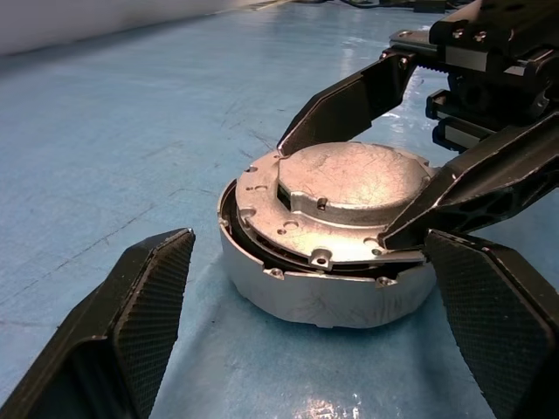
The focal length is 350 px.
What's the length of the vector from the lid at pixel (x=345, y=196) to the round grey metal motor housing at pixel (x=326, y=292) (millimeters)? 35 mm.
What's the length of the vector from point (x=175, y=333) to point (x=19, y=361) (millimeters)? 74 mm.
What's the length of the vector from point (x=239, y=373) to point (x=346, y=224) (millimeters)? 62 mm.
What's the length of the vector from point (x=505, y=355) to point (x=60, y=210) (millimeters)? 212 mm.
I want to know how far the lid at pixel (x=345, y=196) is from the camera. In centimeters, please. 12 cm.
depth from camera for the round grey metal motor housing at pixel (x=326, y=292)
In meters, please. 0.11 m.
